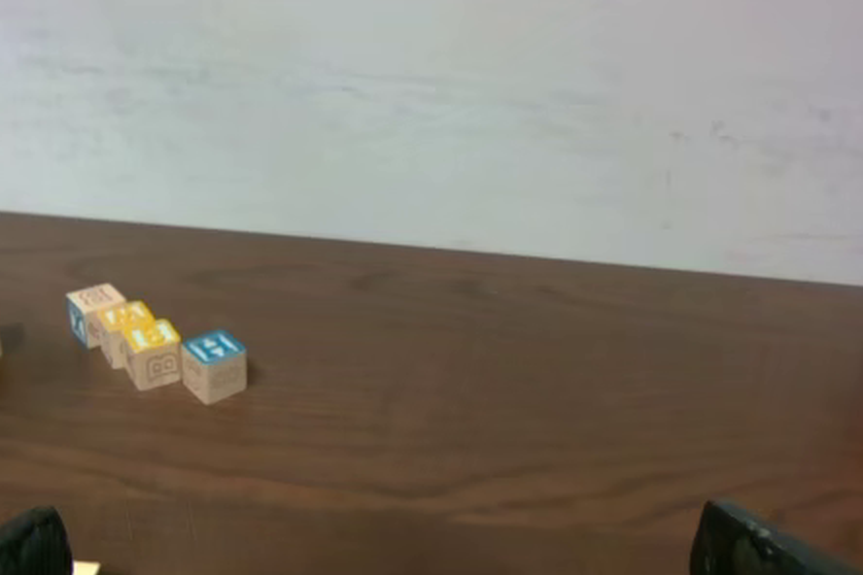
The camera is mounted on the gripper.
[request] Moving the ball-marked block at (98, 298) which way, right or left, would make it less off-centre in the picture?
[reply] Right
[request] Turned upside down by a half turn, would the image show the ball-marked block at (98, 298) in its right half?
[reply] Yes
